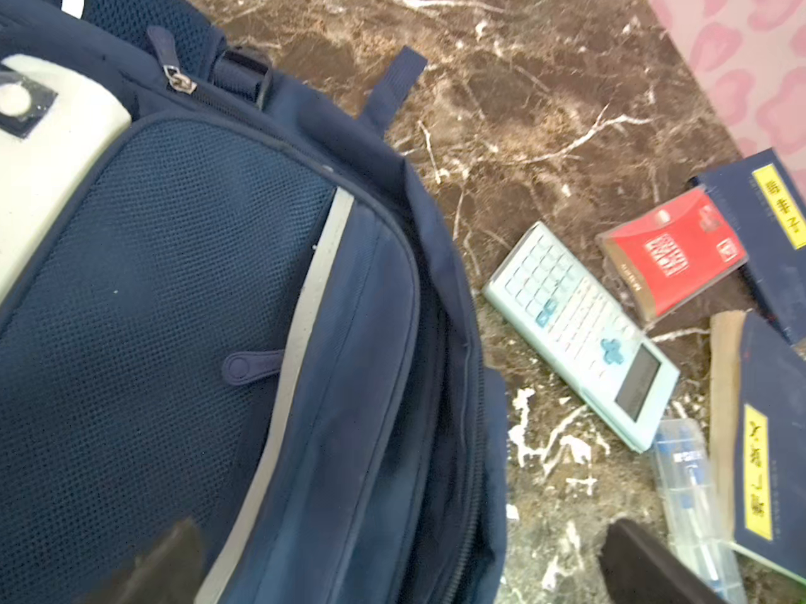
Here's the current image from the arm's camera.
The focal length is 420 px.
Q: Looking at the picture, are the fingertips to the right or to the left of the book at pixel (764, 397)?
A: left
Q: Which is farther from the robot gripper's fingertips: the red packet, or the light blue calculator?
A: the red packet
Q: Image question: is the book up or down from the light blue calculator?
A: down
Q: Looking at this image, if the gripper moves 11 cm forward, will the fingertips stop short of the book? Answer yes or no.
A: yes
